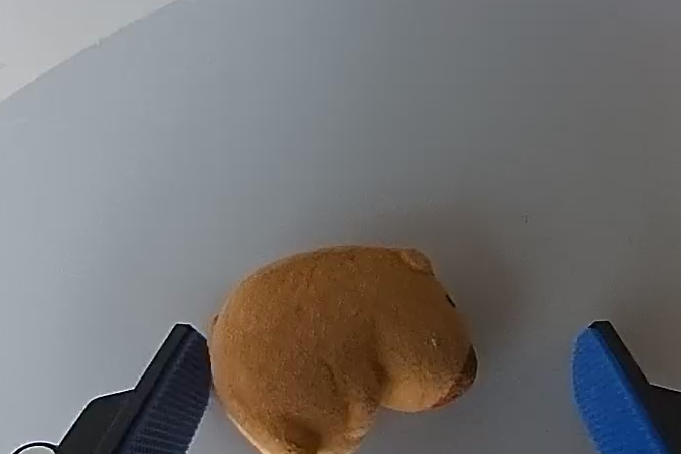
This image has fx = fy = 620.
What's the minimum gripper opening that fits around the brown plush toy? I need it in inches.
Answer: 1.6
